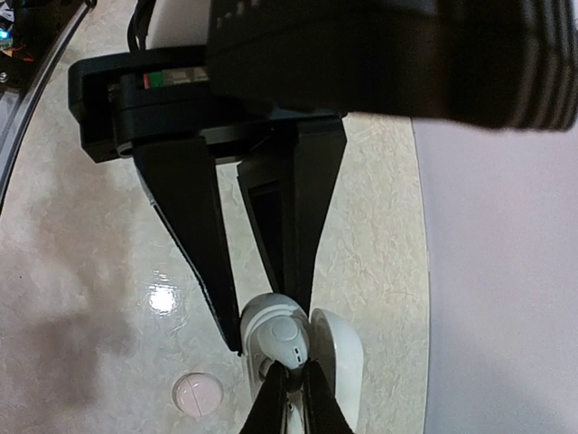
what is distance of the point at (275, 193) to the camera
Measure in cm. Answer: 13.5 cm
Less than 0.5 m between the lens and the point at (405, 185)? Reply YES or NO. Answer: NO
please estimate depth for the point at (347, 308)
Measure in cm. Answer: 44.2 cm
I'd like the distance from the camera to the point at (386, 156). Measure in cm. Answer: 59.6 cm
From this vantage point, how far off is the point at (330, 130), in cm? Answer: 9.6 cm
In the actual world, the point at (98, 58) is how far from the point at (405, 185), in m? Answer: 0.619 m
